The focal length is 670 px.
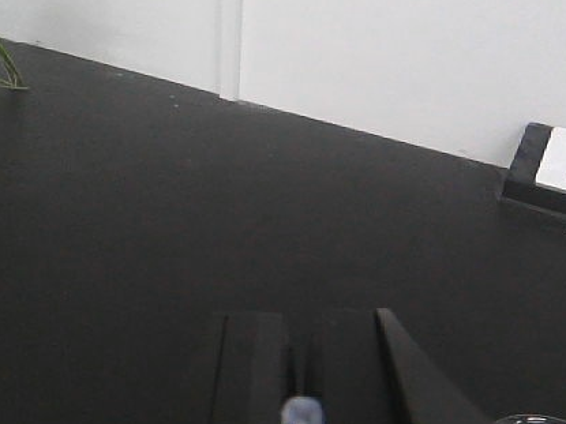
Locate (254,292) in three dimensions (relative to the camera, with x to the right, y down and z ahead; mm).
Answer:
(-25, 70, 591)

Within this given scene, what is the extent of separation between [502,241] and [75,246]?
42.9 cm

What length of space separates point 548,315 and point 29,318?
438 millimetres

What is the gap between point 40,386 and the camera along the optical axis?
0.48 meters

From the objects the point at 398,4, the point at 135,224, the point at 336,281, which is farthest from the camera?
the point at 398,4

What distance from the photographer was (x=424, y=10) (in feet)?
2.76

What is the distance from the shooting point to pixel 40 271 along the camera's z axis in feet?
1.96

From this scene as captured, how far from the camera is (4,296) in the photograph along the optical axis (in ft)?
1.85

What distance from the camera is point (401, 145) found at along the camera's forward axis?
91.5 centimetres

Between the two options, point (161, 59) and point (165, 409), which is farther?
point (161, 59)

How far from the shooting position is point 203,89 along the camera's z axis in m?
1.06

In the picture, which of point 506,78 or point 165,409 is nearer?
point 165,409

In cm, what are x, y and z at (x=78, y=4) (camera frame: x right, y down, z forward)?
(-33.8, -34.4, 111.1)

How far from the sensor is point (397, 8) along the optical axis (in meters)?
0.86

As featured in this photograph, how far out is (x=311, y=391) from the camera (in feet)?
0.33

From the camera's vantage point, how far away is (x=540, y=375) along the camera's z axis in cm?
52.5

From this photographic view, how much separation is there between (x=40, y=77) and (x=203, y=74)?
254 mm

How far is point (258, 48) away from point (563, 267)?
1.747ft

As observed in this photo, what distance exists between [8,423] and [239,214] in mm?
323

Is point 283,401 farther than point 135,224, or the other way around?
point 135,224

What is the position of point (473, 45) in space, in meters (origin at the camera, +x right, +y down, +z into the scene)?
(0.239, -0.209, 0.831)

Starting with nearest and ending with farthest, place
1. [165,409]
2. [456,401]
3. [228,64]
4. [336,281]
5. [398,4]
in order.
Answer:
1. [456,401]
2. [165,409]
3. [336,281]
4. [398,4]
5. [228,64]

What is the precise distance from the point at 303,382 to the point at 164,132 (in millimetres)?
815
